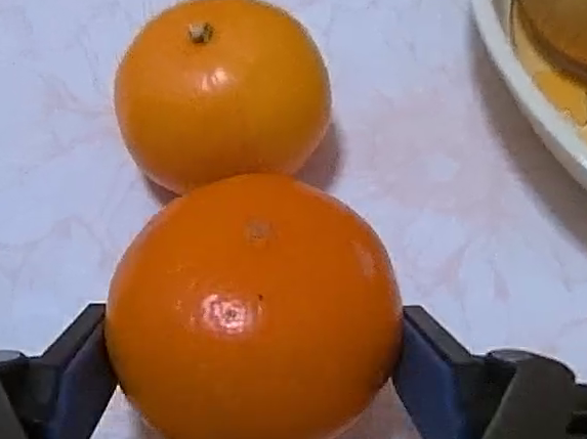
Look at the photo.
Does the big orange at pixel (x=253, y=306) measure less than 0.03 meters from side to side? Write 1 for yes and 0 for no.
0

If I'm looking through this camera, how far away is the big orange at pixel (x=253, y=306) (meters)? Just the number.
0.12

